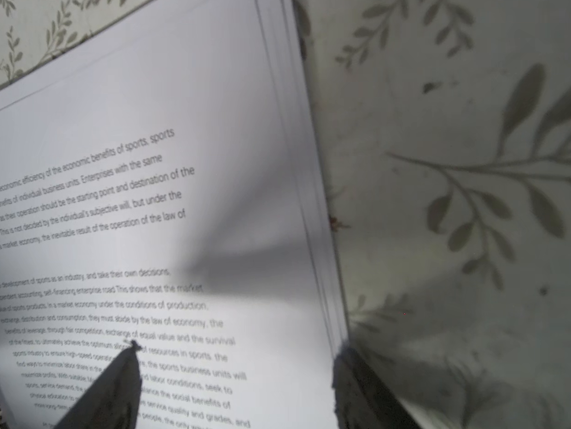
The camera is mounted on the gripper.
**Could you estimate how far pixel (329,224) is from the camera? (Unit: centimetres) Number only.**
9.3

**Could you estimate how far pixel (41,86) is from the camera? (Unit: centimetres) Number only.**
11.0

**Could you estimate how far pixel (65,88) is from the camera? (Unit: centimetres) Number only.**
10.6

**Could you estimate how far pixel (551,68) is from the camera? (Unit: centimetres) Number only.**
7.0

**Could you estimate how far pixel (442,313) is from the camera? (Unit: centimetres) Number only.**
9.0

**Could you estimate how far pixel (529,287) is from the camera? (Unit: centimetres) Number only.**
8.3

